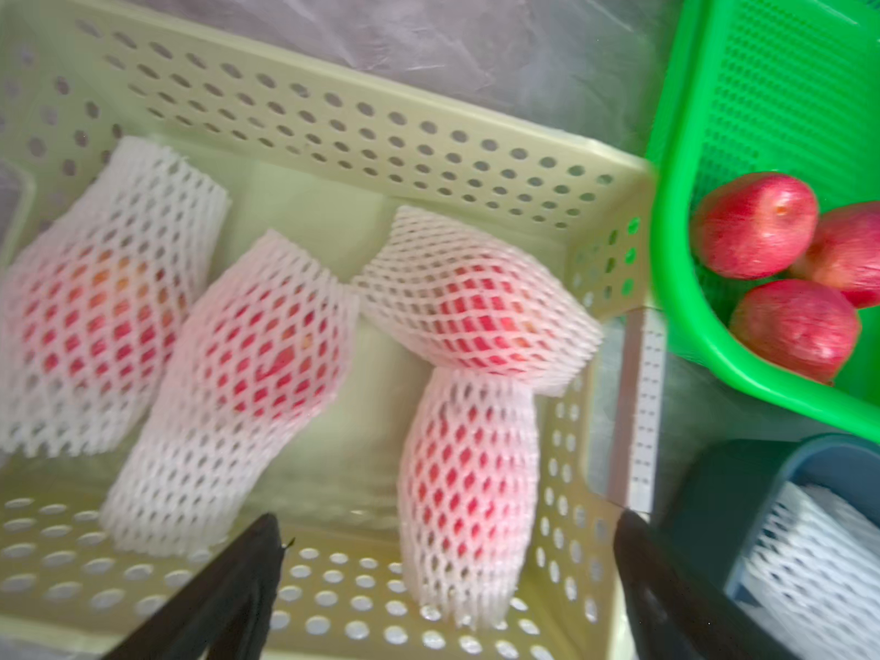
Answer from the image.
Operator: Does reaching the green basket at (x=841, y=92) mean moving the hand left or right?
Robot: Right, no doubt.
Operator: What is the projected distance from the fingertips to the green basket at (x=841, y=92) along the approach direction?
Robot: About 28.0cm along the axis.
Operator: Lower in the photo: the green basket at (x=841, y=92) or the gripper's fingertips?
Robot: The gripper's fingertips are lower in the photo.
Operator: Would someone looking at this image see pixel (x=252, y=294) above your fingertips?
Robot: Yes.
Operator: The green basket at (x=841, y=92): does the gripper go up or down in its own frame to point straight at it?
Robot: It's up.
